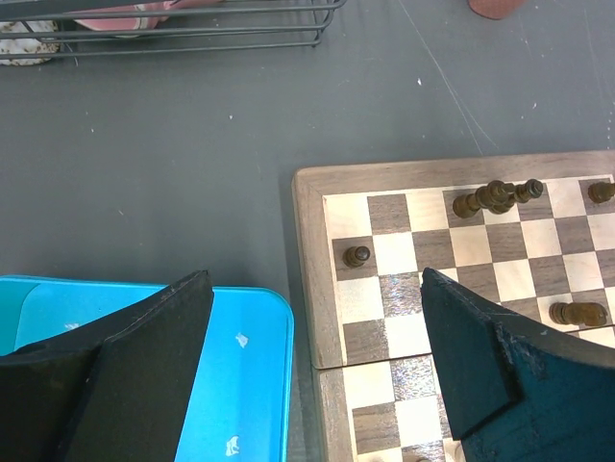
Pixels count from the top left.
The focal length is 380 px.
Input: Do we move right or left to line up with the blue tray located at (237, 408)?
Output: left
Input: Do we move right or left to line up with the board located at (545, 252)?
Output: right
Input: If I'm looking through this camera, how far away is the blue tray? Report lengths in inches.
Output: 10.4 inches
Input: Can you tell how far the board located at (545, 252) is from the camera? Report lengths in inches.
Output: 11.5 inches
